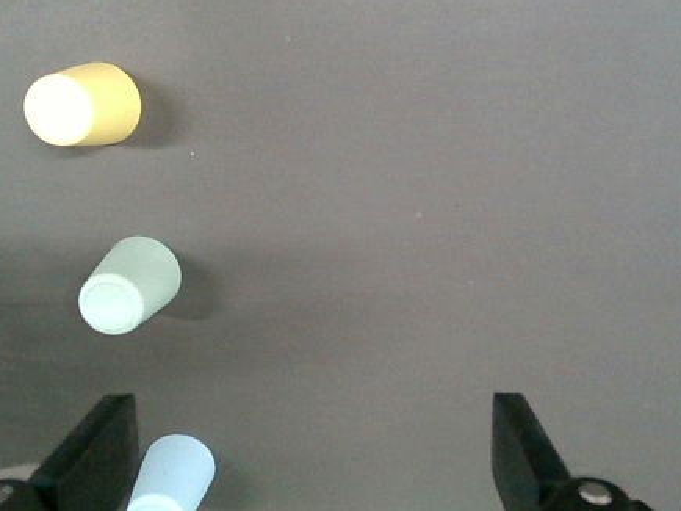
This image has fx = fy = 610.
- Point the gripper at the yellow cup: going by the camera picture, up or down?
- Up.
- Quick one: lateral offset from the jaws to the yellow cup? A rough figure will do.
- Left: 8 inches.
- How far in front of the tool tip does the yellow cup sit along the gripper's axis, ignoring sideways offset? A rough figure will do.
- 13 inches.
